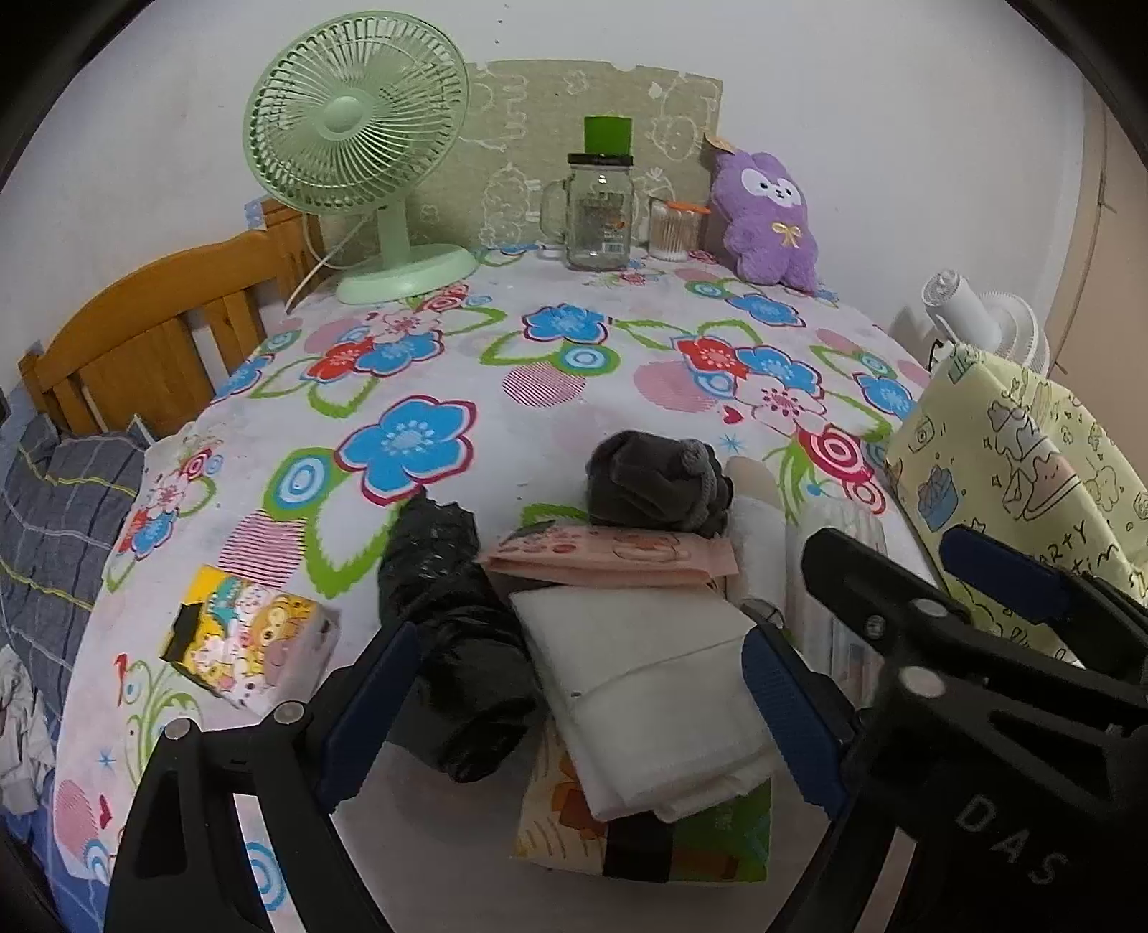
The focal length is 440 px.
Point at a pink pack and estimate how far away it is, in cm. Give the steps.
Pixel: (616, 556)
Edges: (490, 548), (737, 568)
Size in pixels = sqrt((737 - 490)**2 + (568 - 548)**2) = 248 px
True size ~ 8.7 cm
Distance = focal length * true size / size in pixels = 440 * 8.7 / 248 = 15.4 cm
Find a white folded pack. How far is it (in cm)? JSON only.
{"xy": [646, 689], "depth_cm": 10.5}
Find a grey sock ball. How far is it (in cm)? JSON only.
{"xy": [653, 481], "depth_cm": 16.1}
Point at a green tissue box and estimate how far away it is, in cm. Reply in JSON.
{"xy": [646, 832], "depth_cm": 9.2}
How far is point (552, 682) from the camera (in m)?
0.113
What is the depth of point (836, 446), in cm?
24.5
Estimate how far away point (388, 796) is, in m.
0.114
